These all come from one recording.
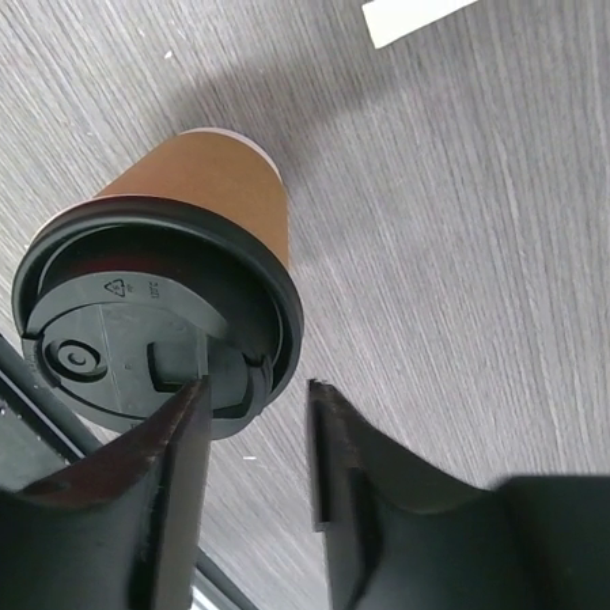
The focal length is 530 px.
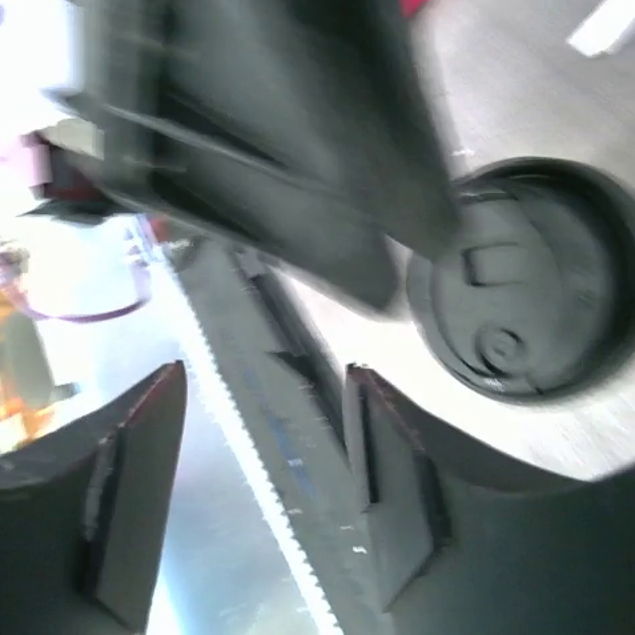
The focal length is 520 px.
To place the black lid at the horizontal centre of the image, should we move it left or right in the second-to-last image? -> right
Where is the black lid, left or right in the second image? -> right
